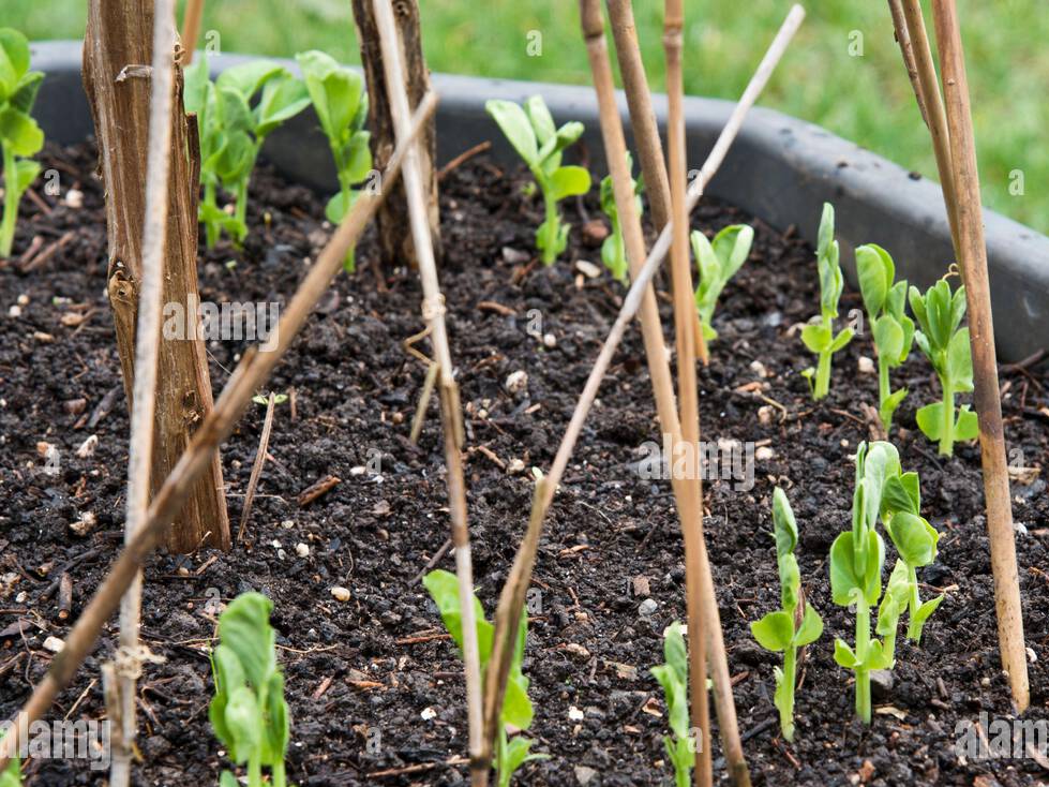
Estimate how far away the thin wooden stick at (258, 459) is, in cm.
104.3
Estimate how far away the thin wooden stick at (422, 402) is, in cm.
110.1
